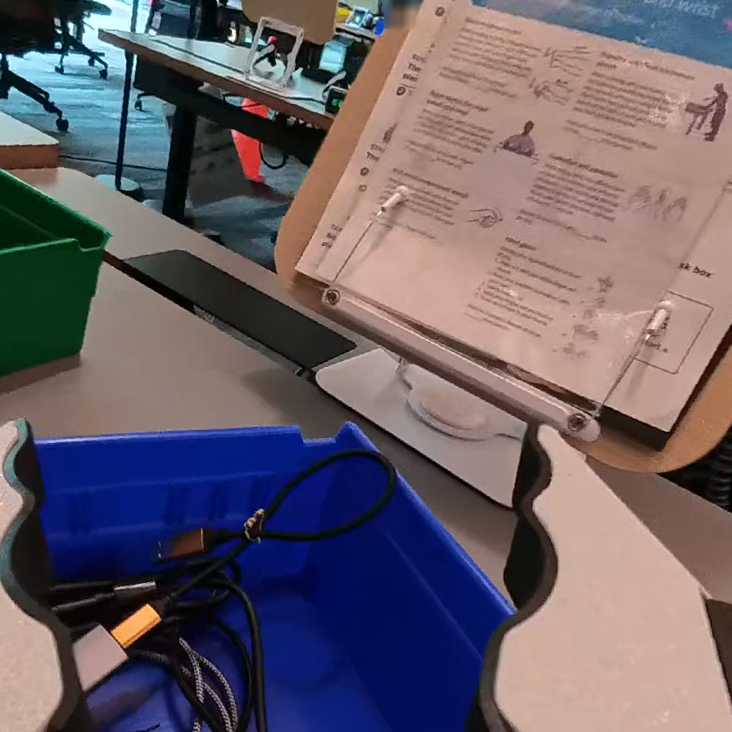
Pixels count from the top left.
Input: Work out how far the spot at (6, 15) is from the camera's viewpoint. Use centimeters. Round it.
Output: 336 cm
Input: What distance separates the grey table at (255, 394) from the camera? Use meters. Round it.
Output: 0.55 m
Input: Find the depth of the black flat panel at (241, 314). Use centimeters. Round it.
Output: 68 cm
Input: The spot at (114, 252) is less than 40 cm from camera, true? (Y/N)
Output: N
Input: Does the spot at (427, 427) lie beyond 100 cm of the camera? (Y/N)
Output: N
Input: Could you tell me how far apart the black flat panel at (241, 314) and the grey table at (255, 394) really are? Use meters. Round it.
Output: 0.16 m
